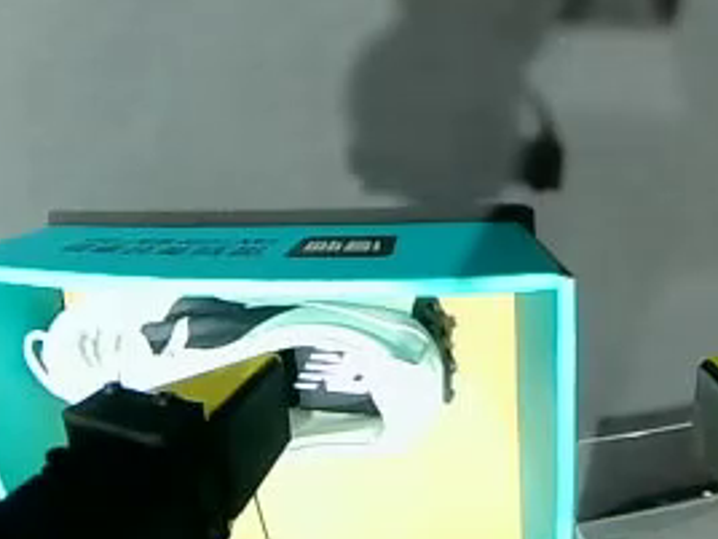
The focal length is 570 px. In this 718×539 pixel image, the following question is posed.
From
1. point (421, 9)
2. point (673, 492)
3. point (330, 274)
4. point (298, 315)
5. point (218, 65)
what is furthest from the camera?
point (673, 492)

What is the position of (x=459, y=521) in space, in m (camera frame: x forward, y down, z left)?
(0.422, 0.205, -0.067)

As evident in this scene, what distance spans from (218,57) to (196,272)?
17.4 cm

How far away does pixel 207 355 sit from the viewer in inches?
12.37

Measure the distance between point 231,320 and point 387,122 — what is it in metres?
0.160

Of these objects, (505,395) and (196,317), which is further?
(505,395)

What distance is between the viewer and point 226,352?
1.015 ft

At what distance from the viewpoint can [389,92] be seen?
357 millimetres

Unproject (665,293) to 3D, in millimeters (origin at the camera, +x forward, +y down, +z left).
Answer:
(364, 24, -215)

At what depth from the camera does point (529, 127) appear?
349 mm

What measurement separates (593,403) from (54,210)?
1.458 feet

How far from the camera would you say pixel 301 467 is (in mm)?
429

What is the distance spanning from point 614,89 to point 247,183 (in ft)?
0.848

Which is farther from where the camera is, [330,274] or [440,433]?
[440,433]

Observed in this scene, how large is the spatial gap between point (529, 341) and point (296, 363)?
0.468ft

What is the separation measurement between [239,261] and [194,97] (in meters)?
0.152

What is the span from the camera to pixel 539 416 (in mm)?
309

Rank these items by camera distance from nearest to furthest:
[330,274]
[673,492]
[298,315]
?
[330,274] → [298,315] → [673,492]

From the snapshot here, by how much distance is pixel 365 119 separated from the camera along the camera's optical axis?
1.193 ft

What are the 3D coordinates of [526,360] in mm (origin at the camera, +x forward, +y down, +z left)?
(344, 59, -102)

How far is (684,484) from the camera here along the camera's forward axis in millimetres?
403

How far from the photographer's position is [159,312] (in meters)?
0.352

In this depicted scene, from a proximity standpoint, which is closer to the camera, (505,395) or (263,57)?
(263,57)
